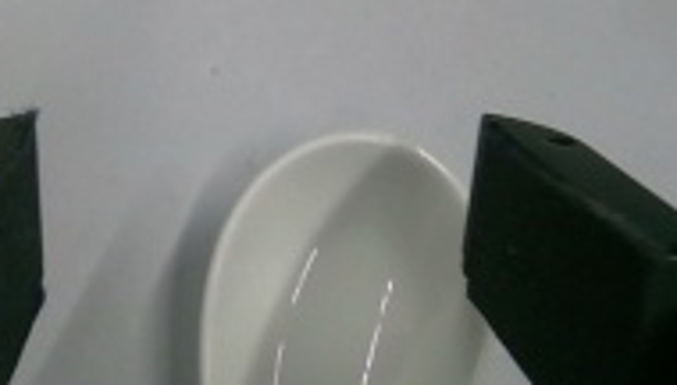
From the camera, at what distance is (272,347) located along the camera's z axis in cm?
12.8

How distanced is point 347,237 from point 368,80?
3.8 cm

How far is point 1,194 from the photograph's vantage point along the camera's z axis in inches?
2.96

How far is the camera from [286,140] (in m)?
0.148

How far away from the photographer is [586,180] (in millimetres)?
86

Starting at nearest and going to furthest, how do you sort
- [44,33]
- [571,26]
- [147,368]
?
[147,368] → [44,33] → [571,26]

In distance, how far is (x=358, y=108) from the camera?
6.16 inches

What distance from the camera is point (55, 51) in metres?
0.142

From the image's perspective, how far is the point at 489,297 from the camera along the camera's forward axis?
0.100m

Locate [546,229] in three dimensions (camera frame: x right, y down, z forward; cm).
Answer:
(2.1, 0.4, 8.8)

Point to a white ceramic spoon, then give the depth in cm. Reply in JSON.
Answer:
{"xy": [340, 319], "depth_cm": 13.4}

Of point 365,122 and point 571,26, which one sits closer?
point 365,122

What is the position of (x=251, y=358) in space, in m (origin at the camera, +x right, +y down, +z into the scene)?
(-0.014, 0.026, 0.126)

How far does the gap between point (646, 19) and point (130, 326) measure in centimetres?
13.9

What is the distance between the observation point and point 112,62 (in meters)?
0.145

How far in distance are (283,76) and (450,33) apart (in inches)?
1.62

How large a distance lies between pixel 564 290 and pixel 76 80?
9.6cm

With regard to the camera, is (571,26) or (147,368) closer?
(147,368)
